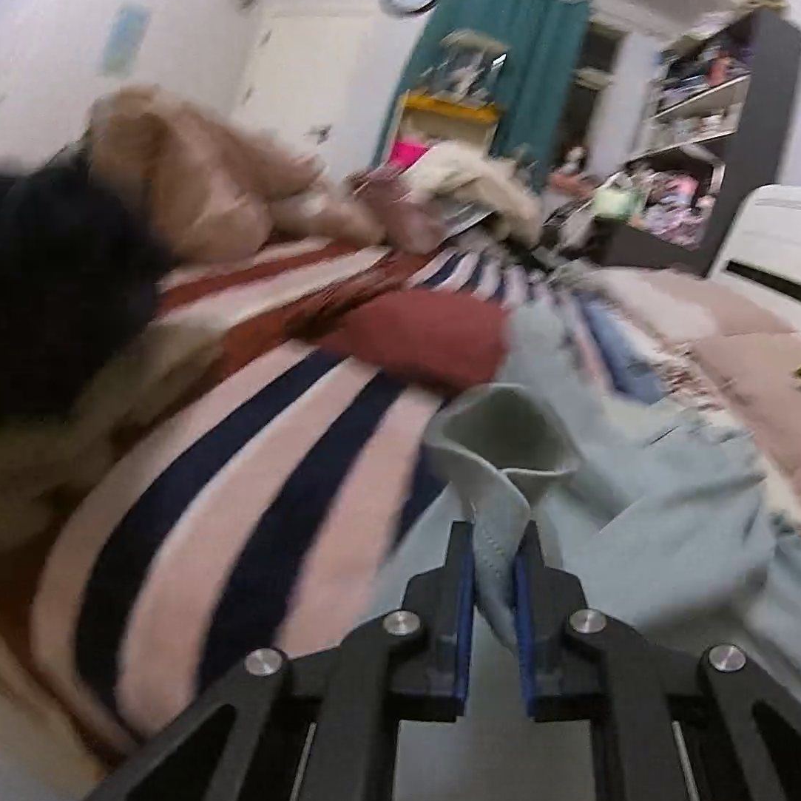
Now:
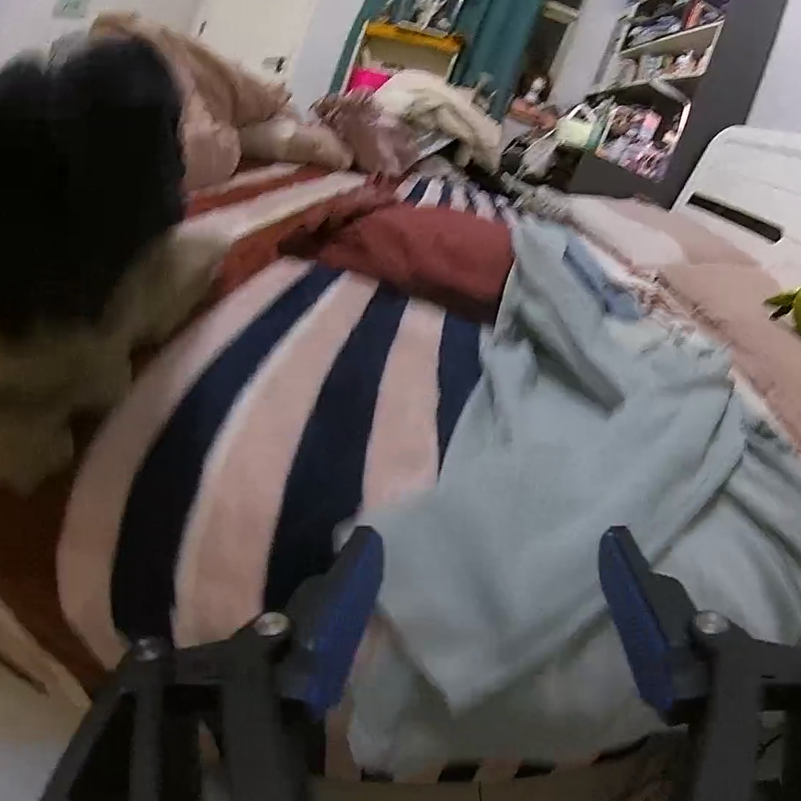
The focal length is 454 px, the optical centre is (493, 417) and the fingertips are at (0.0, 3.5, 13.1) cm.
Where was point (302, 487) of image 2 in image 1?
[237, 588]
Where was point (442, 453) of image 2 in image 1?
[383, 564]
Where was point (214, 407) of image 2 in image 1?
[176, 500]
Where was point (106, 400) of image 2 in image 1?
[83, 480]
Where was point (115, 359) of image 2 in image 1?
[89, 446]
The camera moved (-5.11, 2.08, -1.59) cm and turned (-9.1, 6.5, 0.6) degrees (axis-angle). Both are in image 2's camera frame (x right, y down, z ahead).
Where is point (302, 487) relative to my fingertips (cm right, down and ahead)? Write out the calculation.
Same point in image 1: (237, 588)
Lens distortion: too large to triangulate
Depth by eye ≈ 18.5 cm
Right of the camera ≈ -8.4 cm
Down from the camera ≈ 3.0 cm
Offset = (right, down, depth) - fingertips = (-8.4, 3.0, 18.5) - (0.0, 3.5, 13.1) = (-8.4, -0.5, 5.4) cm
Between the fingers? no
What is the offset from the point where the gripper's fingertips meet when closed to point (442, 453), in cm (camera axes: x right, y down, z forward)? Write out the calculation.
Same point in image 1: (383, 564)
Lens distortion: small
Without the rotation = (383, 564) rotated by (9.1, -6.5, -0.6) degrees = (333, 493)
Parallax in x = 333 - 442 = -109 px
Pixels from centre = 333 - 493 = -160 px
Depth = (focal length * move right - pixels from centre * move ahead) / parallax = (454 * (-5.11) - (-160) * (-1.59)) / (-109) = (-2319.94 - 254.4) / (-109) = -2574.34 / (-109) = 23.6 cm
Right of the camera = (x - centre x) * depth / focal length = (442 - 493) * 23.6 / 454 = -2.7 cm
Down from the camera = (y - centre y) * depth / focal length = (453 - 417) * 23.6 / 454 = 1.9 cm
Offset = (right, down, depth) - fingertips = (-2.7, 1.9, 23.6) - (0.0, 3.5, 13.1) = (-2.7, -1.6, 10.5) cm
Between the fingers? no
